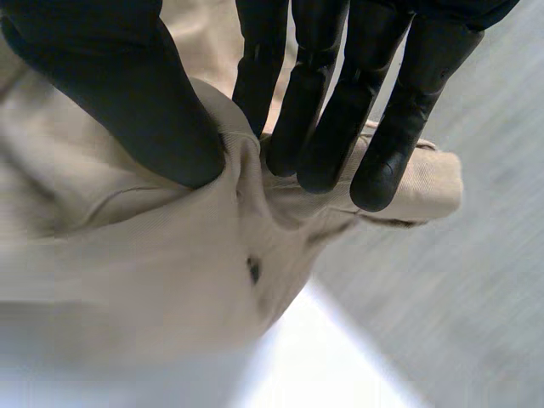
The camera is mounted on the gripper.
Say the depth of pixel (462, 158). Close to 58.2 cm.
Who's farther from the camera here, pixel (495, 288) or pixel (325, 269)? The farther one is pixel (325, 269).
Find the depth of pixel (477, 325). Its depth is about 55.7 cm.
